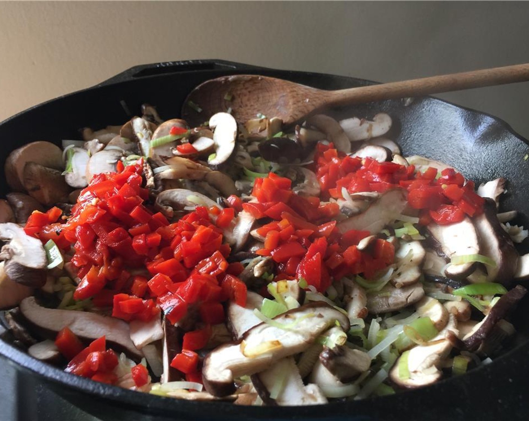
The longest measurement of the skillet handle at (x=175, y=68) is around 0.128 m.
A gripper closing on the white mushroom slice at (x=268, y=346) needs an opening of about 0.020 m.
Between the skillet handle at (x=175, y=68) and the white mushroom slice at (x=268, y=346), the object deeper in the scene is the skillet handle.
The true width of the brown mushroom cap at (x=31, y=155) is 0.040 m.
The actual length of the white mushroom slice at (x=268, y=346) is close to 0.077 m.
